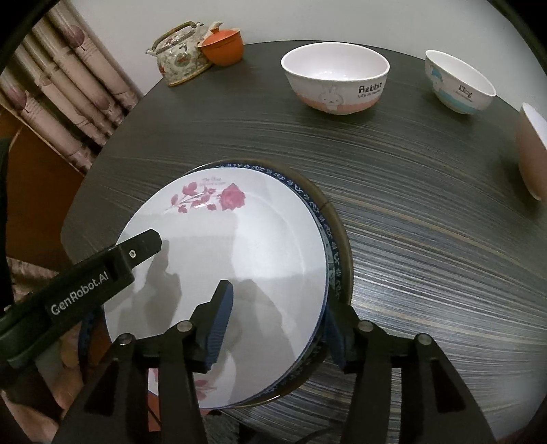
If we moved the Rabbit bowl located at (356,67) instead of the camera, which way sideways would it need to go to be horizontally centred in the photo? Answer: Left
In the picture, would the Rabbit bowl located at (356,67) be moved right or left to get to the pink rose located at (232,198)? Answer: Left
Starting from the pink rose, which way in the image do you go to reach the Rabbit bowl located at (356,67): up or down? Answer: Up
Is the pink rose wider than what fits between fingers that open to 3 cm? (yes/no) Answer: No
